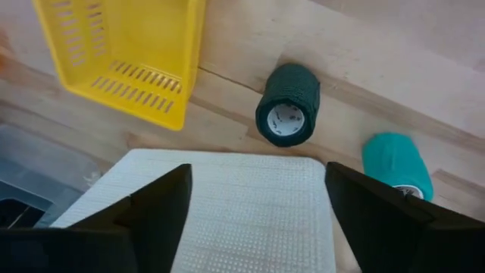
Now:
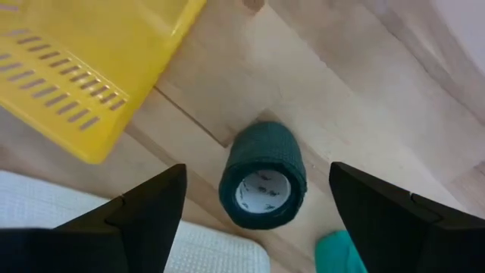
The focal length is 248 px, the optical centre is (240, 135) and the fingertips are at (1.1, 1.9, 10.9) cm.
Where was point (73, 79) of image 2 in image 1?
[151, 81]
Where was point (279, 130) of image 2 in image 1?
[290, 70]
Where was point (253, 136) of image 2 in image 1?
[273, 80]
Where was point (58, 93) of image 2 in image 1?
[147, 94]
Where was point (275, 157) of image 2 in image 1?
[282, 94]
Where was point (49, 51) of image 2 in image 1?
[132, 69]
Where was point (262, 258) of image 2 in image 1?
[317, 169]
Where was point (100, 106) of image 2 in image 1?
[171, 93]
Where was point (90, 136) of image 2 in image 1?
[172, 114]
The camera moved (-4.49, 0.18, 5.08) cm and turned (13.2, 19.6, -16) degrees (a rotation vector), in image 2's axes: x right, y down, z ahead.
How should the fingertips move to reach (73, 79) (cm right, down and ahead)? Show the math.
In image 1: (151, 81)
Lens distortion: small
Corrected for the turn = (151, 81) rotated by (-13.2, -19.6, 16) degrees = (59, 95)
Shift in y = 95 − 79 = 16 px
Pixels from centre = 95 − 135 = -40 px
Depth = (focal length × move down − pixels from centre × move ahead) / shift = (248 × 0.18 − (-40) × 5.08) / 16 = (44.64 − (-203.2)) / 16 = 247.84 / 16 = 15.5 cm
Right of the camera ≈ -10.6 cm
Down from the camera ≈ -3.6 cm
From the fingertips = (right, down, depth) − fingertips = (-10.6, -3.6, 15.5) − (1.1, 1.9, 10.9) = (-11.7, -5.5, 4.6) cm
Between the fingers? no
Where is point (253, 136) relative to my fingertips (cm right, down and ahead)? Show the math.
In image 1: (273, 80)
Lens distortion: small
Corrected for the turn = (273, 80) rotated by (-13.2, -19.6, 16) degrees = (194, 137)
Shift in x = 194 − 253 = -59 px
Pixels from centre = 194 − 240 = -46 px
Depth = (focal length × move right − pixels from centre × move ahead) / shift = (248 × (-4.49) − (-46) × 5.08) / (-59) = (-1113.52 − (-233.68)) / (-59) = -879.84 / (-59) = 14.9 cm
Right of the camera = (x − centre x) × depth / focal length = (253 − 240) × 14.9 / 248 = 0.8 cm
Down from the camera = (y − centre y) × depth / focal length = (136 − 135) × 14.9 / 248 = 0.1 cm
From the fingertips = (right, down, depth) − fingertips = (0.8, 0.1, 14.9) − (1.1, 1.9, 10.9) = (-0.3, -1.8, 4.0) cm
Between the fingers? no
